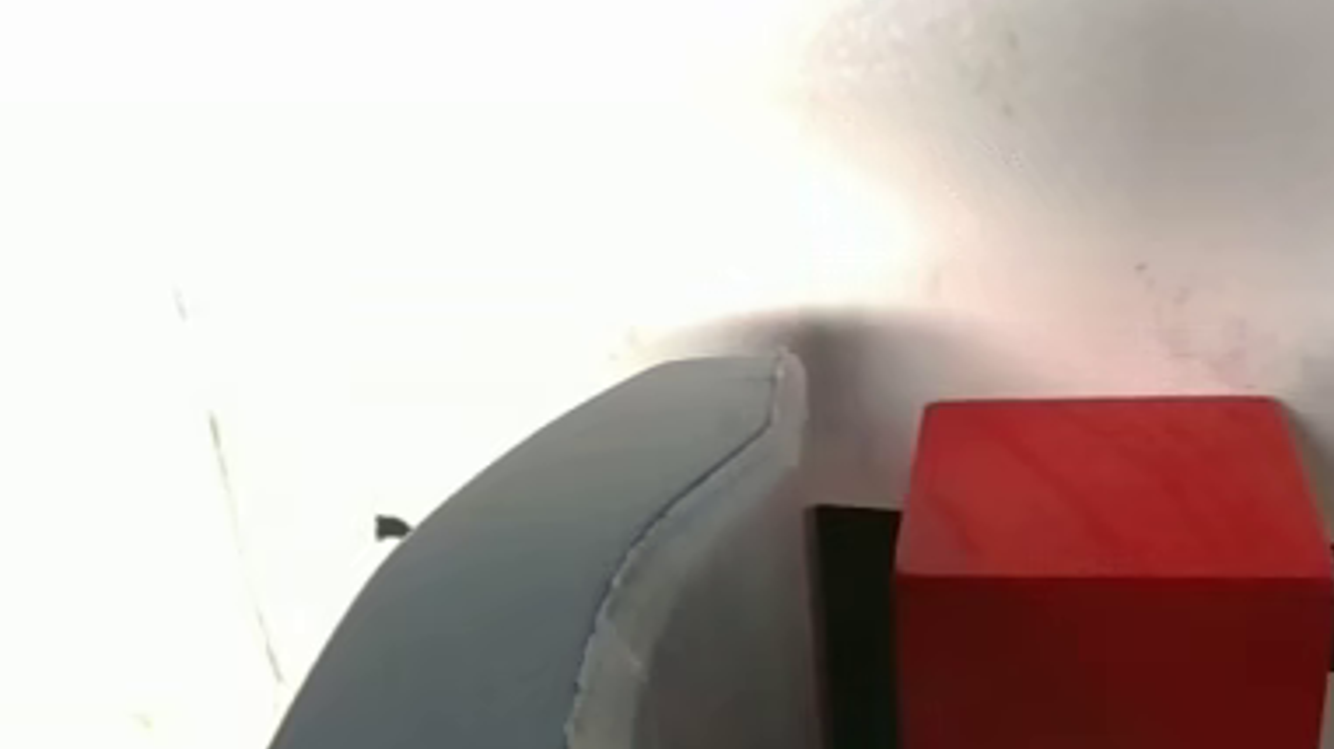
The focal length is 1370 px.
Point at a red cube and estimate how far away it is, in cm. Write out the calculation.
Location: (1115, 561)
Opposite edges: (898, 654), (1328, 654)
Span in the image = 1328 - 898 = 430 px
Physical span ~ 3.8 cm
Depth = focal length * physical span / span in the image = 1370 * 3.8 / 430 = 12.1 cm
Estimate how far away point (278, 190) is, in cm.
16.1
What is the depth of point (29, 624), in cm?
20.0
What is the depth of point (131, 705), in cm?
20.5
